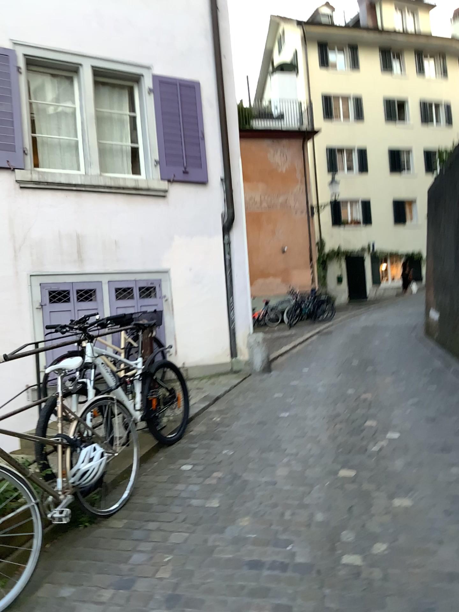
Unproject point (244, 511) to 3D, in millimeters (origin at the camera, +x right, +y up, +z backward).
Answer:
(88, -1212, -2912)

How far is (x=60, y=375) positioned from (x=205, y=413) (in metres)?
2.21

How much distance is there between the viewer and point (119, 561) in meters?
2.45

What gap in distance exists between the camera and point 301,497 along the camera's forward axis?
305 centimetres

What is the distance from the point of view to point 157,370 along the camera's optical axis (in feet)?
13.6

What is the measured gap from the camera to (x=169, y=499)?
123 inches

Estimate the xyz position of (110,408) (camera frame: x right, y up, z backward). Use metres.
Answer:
(-0.75, -0.69, -3.21)

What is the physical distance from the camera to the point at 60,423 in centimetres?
297

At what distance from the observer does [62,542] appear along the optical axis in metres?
2.63

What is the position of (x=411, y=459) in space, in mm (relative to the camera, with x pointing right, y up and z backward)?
(1261, -1102, -3521)

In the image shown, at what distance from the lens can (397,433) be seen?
13.3ft

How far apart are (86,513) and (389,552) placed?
1.63 meters

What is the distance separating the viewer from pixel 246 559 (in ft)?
7.97

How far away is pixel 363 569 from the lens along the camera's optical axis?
2293 millimetres
